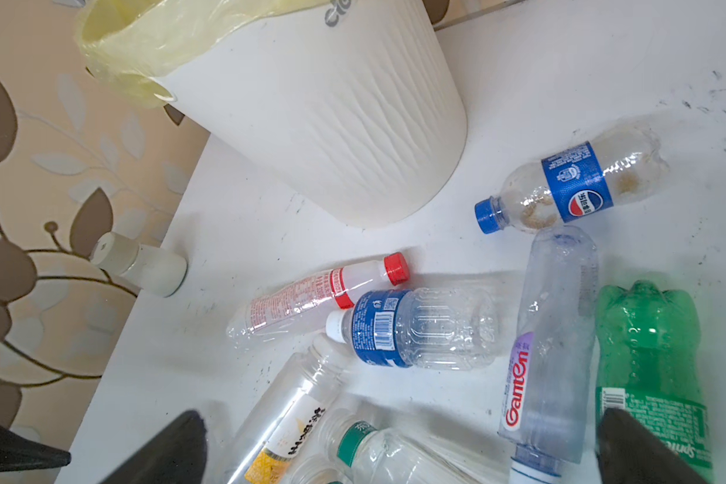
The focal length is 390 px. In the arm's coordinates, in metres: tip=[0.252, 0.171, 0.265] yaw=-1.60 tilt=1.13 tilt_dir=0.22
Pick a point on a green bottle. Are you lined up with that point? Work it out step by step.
Green bottle: pixel (648, 334)
Spot straight below the gripper: (559, 473)
Error right in the image ≈ 0.074 m
Error up in the image ≈ 0.067 m
Image right, in the arm's axes = (cos(yaw), sin(yaw)) = (cos(-1.60), sin(-1.60)) = (-0.029, -1.000)
Image up, in the arm's axes = (-sin(yaw), cos(yaw)) = (1.000, -0.029)
Move = error right × image right + error up × image up = 0.074 × (-0.029, -1.000) + 0.067 × (1.000, -0.029) = (0.065, -0.076) m
Goal = tip + move = (0.252, 0.171) + (0.065, -0.076) = (0.317, 0.095) m
Length of the move = √(0.065² + (-0.076)²) = 0.100 m
Lined up (within 0.02 m)? 0.100 ≥ 0.02, so no
